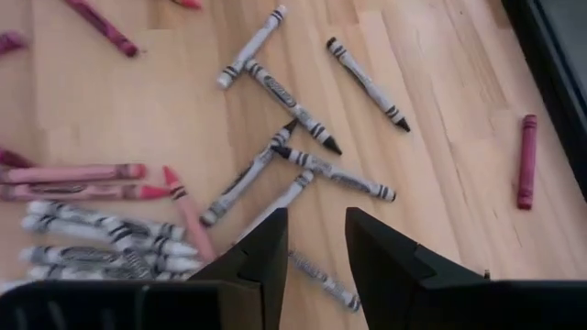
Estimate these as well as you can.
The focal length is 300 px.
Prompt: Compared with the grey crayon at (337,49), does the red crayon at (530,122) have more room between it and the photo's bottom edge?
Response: No.

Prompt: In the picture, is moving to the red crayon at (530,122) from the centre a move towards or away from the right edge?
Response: Towards.

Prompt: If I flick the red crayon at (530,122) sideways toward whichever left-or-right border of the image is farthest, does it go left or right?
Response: Left.

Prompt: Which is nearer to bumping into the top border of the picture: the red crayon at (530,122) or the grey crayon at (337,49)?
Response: The grey crayon.

